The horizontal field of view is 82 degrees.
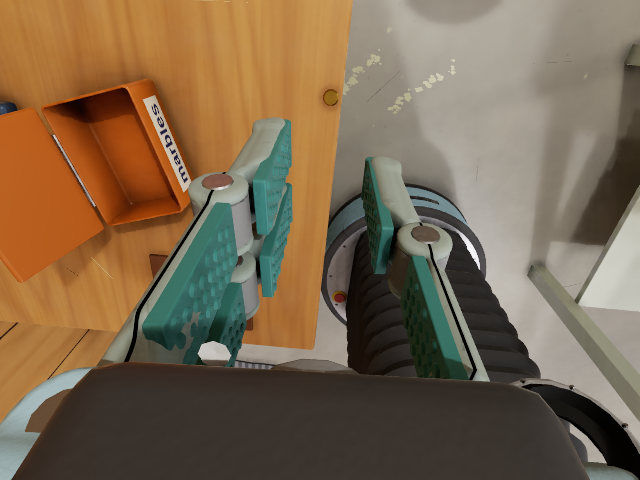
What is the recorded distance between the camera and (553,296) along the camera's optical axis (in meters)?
1.21

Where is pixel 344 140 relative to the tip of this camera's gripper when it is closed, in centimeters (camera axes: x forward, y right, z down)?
(101.4, 7.5, -29.7)

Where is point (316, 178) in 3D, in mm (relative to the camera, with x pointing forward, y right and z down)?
(391, -4, -66)

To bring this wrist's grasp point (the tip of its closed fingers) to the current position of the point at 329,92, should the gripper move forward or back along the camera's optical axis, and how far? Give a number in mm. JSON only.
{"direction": "forward", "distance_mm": 210}

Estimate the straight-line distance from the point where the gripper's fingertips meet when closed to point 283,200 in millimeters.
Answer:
17

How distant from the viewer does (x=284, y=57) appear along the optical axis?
33.4 cm

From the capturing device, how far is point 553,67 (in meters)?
1.02

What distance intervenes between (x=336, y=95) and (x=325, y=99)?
1.1 cm

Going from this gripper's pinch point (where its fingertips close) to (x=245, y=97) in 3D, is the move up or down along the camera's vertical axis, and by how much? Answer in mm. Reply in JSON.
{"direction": "up", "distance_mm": 123}

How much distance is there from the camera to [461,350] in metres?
0.07

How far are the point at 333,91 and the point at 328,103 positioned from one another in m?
0.01

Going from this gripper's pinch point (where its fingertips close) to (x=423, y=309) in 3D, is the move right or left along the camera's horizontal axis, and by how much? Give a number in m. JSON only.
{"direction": "right", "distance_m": 0.020}

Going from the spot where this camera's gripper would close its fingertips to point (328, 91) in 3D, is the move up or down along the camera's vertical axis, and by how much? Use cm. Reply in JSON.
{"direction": "up", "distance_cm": 12.4}

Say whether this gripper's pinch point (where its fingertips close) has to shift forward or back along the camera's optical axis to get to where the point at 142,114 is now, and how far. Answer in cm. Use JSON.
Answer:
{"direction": "forward", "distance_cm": 18.6}

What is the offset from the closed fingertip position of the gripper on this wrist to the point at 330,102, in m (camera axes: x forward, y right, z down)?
(0.215, 0.008, -0.116)

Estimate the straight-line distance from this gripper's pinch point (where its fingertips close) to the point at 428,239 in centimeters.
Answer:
4.7

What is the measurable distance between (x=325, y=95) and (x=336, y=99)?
0.43 inches

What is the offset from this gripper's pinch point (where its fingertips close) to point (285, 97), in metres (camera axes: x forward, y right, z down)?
(0.219, -0.035, -0.122)

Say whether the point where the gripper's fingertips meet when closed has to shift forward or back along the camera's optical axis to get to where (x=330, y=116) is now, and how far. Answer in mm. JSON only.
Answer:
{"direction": "forward", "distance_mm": 226}

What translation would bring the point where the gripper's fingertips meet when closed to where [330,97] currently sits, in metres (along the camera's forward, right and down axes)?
(0.212, 0.008, -0.119)
